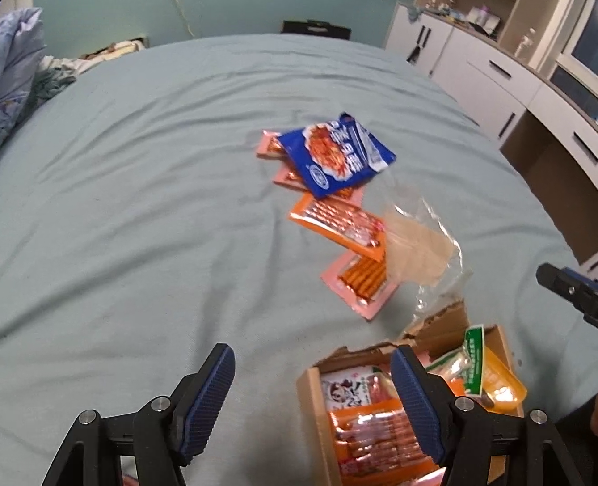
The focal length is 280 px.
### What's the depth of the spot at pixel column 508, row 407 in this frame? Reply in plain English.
From where the picture was taken, the spot at pixel column 508, row 407 is about 148 mm away.

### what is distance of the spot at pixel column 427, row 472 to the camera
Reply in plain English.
The distance between the camera and the spot at pixel column 427, row 472 comes out to 132 mm.

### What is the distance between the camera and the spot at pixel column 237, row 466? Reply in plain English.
The distance between the lens and the spot at pixel column 237, row 466 is 157 mm.

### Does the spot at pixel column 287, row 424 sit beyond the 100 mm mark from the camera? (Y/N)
Y.

